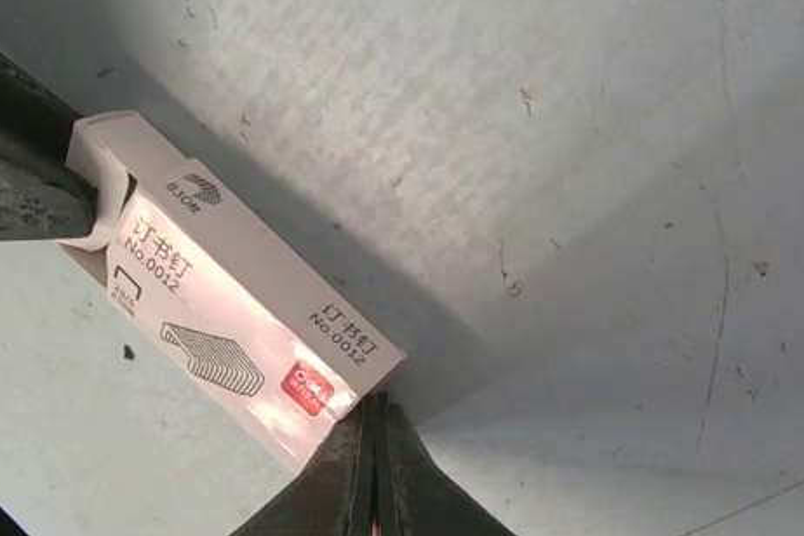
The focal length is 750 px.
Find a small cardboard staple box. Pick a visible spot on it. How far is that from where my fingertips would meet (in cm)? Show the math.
Where the fingertips would meet: pixel (374, 414), depth ≈ 14.9 cm
Small cardboard staple box: pixel (220, 293), depth ≈ 13.0 cm
Forward = object depth - fingertip depth = 13.0 - 14.9 = -1.9 cm
Right of the fingertips ≈ -2.6 cm
Down from the fingertips ≈ -2.3 cm
Straight-line distance = √(forward² + right² + down²) = √((-1.9)² + (-2.6)² + (-2.3)²) = 4.0 cm
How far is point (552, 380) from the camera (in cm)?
13.2
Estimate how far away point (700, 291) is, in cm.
11.3
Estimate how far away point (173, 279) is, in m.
0.133
